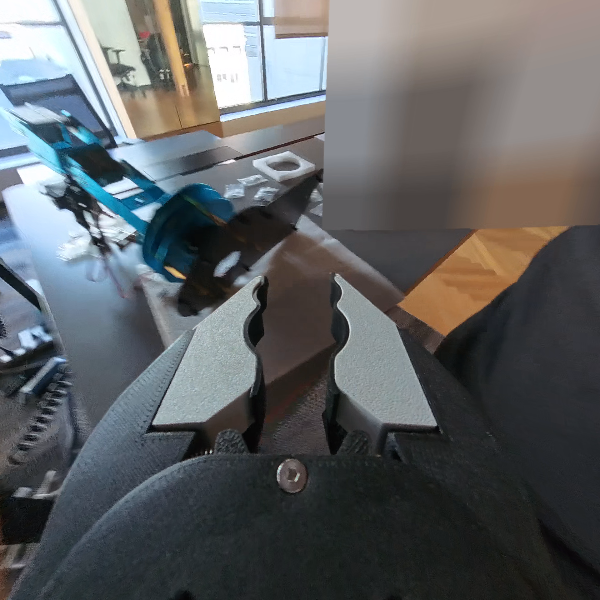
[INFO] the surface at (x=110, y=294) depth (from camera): 0.368 meters
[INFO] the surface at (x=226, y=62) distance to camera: 3.244 meters
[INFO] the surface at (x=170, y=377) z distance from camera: 0.075 meters
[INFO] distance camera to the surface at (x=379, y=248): 0.457 meters
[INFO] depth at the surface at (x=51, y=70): 2.337 meters
